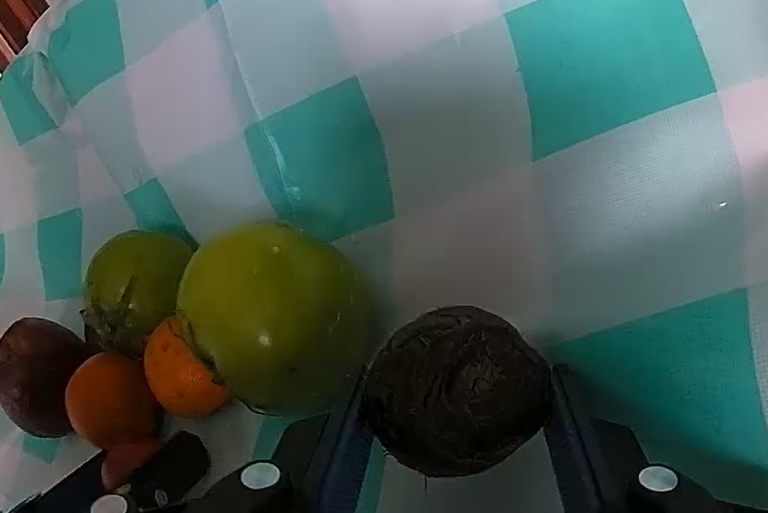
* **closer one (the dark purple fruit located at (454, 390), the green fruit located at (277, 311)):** the dark purple fruit
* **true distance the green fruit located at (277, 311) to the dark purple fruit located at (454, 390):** 0.056m
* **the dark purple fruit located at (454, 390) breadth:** 0.039m
